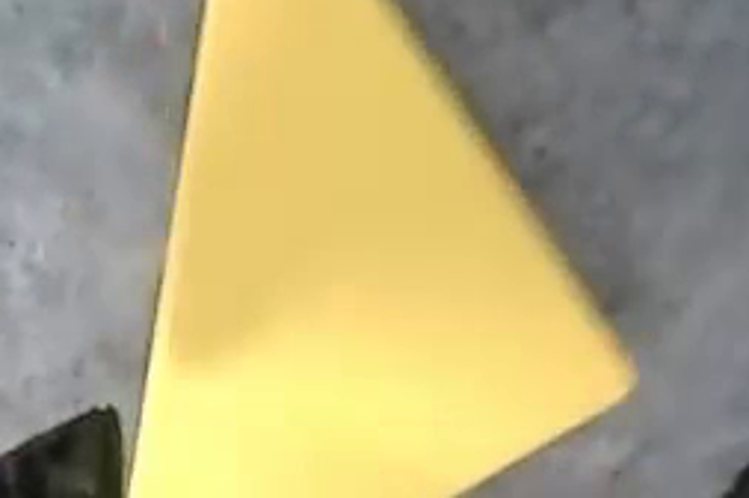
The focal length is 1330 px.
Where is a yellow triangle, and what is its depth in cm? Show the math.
Location: (436, 303)
Edge pixels: (170, 243), (595, 309)
Size in the image = √((595 - 170)² + (309 - 243)²) = 430 px
Physical size ≈ 4.4 cm
Distance from the camera = focal length · physical size / size in the image = 1330 · 4.4 / 430 = 13.6 cm
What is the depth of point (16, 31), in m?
0.131
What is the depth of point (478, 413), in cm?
13.7
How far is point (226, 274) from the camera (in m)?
0.133
